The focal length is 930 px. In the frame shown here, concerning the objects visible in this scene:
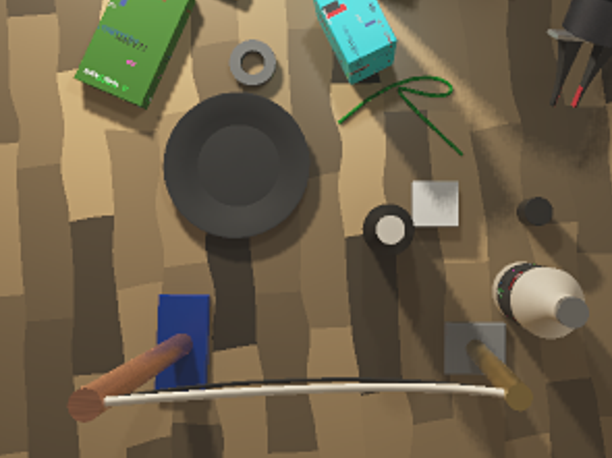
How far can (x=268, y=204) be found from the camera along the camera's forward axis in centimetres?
120.8

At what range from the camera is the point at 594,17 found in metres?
0.977

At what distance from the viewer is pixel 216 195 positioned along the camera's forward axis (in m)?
1.217

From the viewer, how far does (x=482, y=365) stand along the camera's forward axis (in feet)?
3.353

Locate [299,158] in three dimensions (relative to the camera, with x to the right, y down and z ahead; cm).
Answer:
(-0.8, -9.2, 119.6)

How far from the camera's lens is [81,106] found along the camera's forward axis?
1.232 m

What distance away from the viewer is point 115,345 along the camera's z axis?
1229 mm

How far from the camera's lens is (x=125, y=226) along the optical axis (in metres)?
1.229

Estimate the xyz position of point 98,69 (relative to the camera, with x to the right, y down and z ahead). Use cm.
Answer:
(-26.5, -20.5, 119.4)

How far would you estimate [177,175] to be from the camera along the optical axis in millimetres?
1208

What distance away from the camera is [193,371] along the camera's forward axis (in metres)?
1.208
